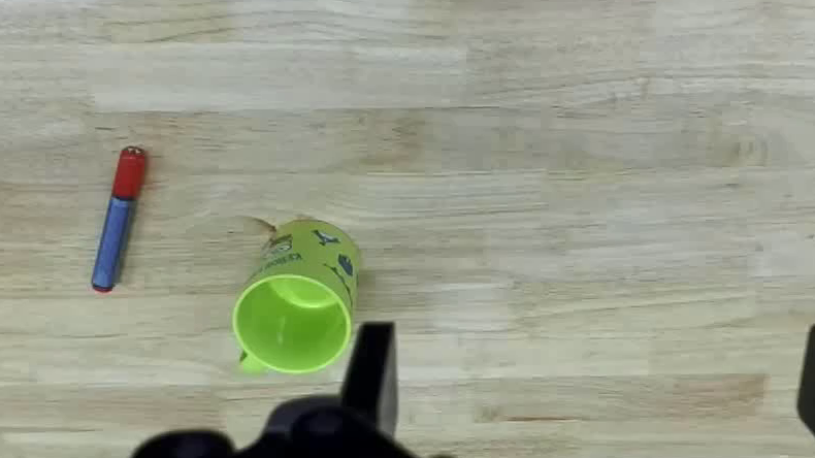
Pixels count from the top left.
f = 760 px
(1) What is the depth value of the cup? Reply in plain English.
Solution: Approximately 62.8 centimeters.
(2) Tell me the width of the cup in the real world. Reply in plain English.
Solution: Maybe 8.6 centimeters.
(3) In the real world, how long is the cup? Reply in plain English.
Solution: Around 12.1 centimeters long.
